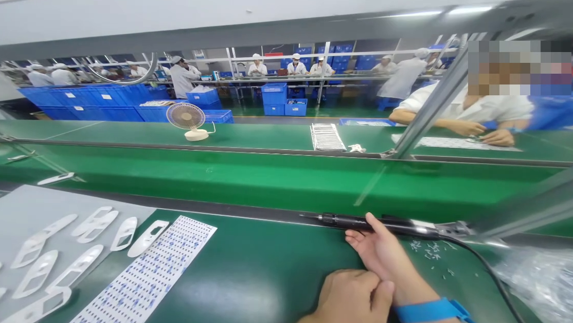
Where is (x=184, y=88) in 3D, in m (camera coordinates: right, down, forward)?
(-2.340, -2.228, 3.386)

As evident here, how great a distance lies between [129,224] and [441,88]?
0.93 m

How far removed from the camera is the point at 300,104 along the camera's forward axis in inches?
132.94

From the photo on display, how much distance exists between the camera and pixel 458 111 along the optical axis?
0.89 meters

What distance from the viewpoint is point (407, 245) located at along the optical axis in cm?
36.4

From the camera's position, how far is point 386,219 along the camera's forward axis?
14.38 inches

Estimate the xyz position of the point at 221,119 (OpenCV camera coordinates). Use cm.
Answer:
(-85.6, -73.5, 200.0)

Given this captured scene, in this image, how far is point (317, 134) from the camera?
78.0 centimetres

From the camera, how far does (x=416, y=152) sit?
2.319 feet

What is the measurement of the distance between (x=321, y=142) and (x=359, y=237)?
18.82 inches

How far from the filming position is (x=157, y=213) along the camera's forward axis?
41.3 centimetres

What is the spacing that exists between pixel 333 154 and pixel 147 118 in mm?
2836

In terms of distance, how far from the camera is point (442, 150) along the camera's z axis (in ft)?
2.38

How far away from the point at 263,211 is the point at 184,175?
348 millimetres

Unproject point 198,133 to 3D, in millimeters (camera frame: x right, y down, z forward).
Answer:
(-460, -191, 785)

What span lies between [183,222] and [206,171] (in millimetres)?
233

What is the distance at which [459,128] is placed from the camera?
78.1 cm
